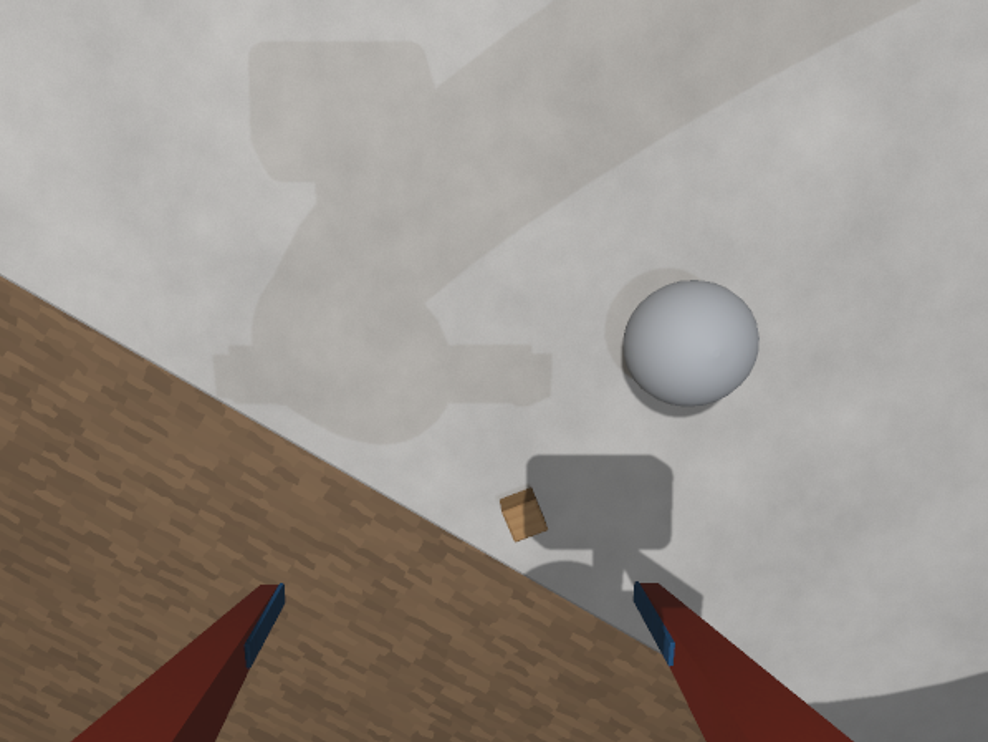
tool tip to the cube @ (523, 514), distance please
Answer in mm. 138mm
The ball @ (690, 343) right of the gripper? yes
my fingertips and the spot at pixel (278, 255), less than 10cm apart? no
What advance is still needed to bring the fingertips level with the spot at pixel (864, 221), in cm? 14.5cm
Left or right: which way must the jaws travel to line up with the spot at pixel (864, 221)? right
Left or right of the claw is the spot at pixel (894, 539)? right
